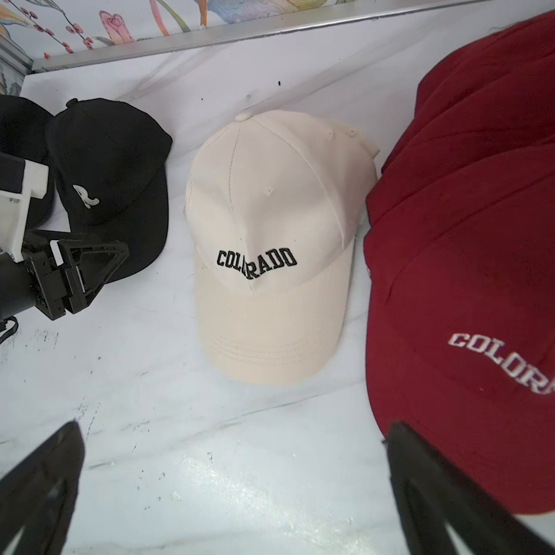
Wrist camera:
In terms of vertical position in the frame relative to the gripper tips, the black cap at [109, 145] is further up.
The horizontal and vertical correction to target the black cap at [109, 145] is 156 mm to the left and 41 mm up.
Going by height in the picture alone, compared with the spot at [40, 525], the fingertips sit higher.
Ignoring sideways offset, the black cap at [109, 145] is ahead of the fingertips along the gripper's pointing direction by 343 mm.
